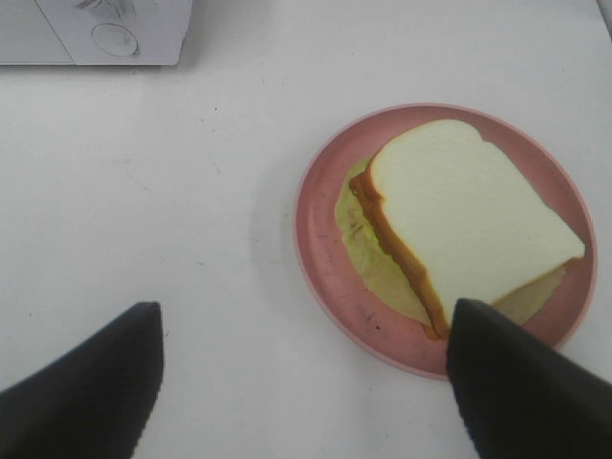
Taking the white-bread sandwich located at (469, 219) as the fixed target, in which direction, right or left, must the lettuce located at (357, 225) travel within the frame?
right
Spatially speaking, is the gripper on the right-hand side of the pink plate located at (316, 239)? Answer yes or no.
no
